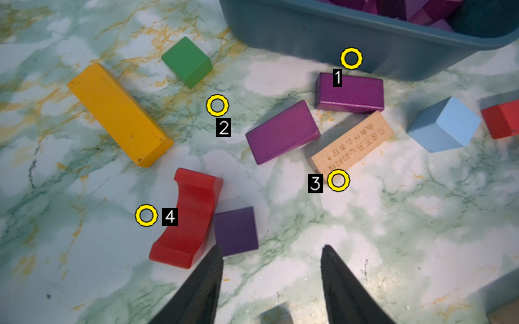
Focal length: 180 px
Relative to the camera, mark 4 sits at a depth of 14.8 cm.
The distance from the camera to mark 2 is 16.9 cm.
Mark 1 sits 16.2 cm from the camera.
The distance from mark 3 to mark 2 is 12.7 cm.
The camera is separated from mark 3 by 16.3 cm.
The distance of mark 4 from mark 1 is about 21.4 cm.
